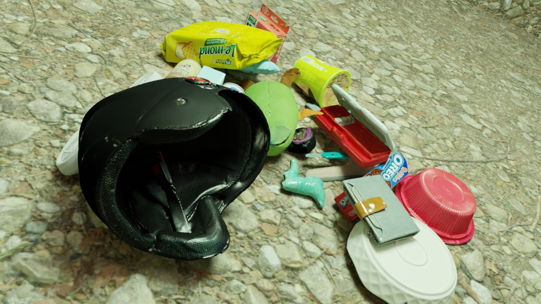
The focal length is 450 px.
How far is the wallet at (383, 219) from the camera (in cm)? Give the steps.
Edge pixels: (357, 178), (400, 238)
Actual size: about 13.2 cm
Apparent size = sqrt((400 - 357)^2 + (238 - 178)^2) = 74 px
Depth = focal length * actual size / apparent size = 450 * 13.2 / 74 = 80.3 cm
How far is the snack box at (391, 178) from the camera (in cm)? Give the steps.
Edge pixels: (341, 210), (406, 159)
Actual size: about 16.9 cm
Apparent size = sqrt((406 - 341)^2 + (210 - 159)^2) = 83 px
Depth = focal length * actual size / apparent size = 450 * 16.9 / 83 = 91.6 cm
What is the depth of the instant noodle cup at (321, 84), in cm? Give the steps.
Edge pixels: (293, 66), (348, 89)
Actual size: about 15.1 cm
Apparent size = sqrt((348 - 293)^2 + (89 - 66)^2) = 60 px
Depth = focal length * actual size / apparent size = 450 * 15.1 / 60 = 113.2 cm
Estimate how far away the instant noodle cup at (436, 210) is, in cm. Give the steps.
Edge pixels: (402, 179), (472, 235)
Actual size: about 19.4 cm
Apparent size = sqrt((472 - 402)^2 + (235 - 179)^2) = 90 px
Depth = focal length * actual size / apparent size = 450 * 19.4 / 90 = 97.0 cm
